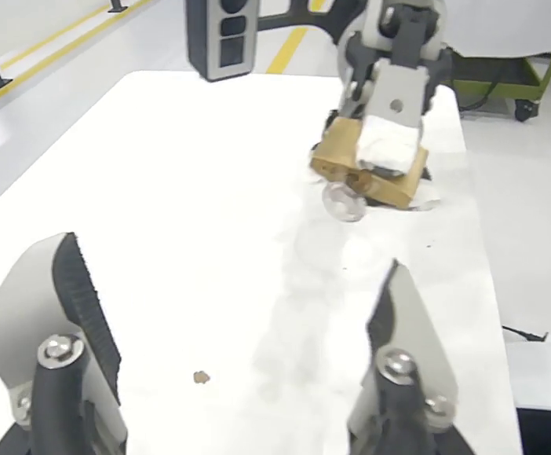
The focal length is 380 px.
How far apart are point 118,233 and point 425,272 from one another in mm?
332

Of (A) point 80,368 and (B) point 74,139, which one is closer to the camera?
(A) point 80,368

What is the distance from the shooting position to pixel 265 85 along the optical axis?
670 millimetres

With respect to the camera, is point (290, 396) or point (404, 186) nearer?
point (404, 186)

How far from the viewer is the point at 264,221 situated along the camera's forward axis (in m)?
0.430

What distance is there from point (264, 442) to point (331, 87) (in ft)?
1.859

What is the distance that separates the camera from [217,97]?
647 mm

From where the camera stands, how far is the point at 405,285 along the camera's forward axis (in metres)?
0.120

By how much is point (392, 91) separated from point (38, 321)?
151 millimetres

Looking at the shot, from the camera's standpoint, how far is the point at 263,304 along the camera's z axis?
0.350 metres

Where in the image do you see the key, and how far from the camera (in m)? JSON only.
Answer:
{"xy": [341, 199], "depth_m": 0.159}

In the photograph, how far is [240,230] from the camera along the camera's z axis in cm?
42.1

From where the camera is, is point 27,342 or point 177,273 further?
point 177,273

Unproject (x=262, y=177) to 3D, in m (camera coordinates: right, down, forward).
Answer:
(-0.017, -0.064, 0.489)

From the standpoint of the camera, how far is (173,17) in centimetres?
305.4

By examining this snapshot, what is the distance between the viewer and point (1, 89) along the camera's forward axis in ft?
7.060

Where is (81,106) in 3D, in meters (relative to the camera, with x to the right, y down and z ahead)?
(-1.068, -0.670, 2.026)

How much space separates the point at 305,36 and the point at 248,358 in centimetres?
278.0
